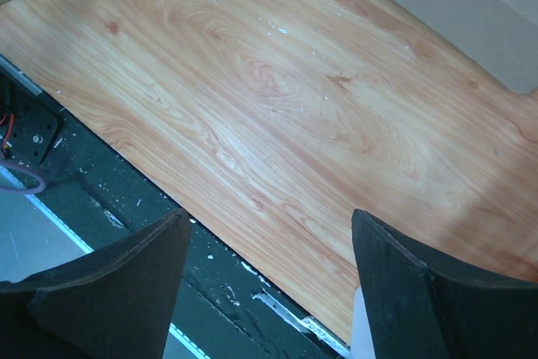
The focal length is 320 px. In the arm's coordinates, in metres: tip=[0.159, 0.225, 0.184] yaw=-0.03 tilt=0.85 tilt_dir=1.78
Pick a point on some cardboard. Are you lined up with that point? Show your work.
Cardboard: at (523, 37)
Spot straight below the gripper: (313, 185)
Gap right in the image ≈ 0.170 m
Gap up in the image ≈ 0.122 m
Image right, in the arm's axes = (cos(yaw), sin(yaw)) = (cos(-0.03), sin(-0.03)) = (1.000, -0.030)
Image up, in the arm's axes = (-sin(yaw), cos(yaw)) = (0.030, 1.000)
Move = gap right × image right + gap up × image up = 0.170 × (1.000, -0.030) + 0.122 × (0.030, 1.000) = (0.174, 0.117) m
Goal = tip + move = (0.159, 0.225) + (0.174, 0.117) = (0.333, 0.342) m
Distance to move = √(0.174² + 0.117²) = 0.210 m
Lined up (within 0.02 m)? 0.210 ≥ 0.02, so no
